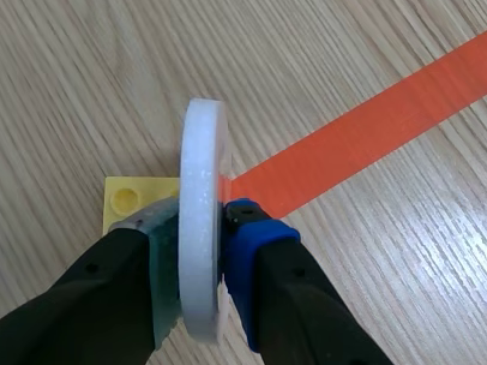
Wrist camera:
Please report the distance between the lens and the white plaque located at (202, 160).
approx. 96 millimeters
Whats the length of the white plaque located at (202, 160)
approx. 53 millimeters
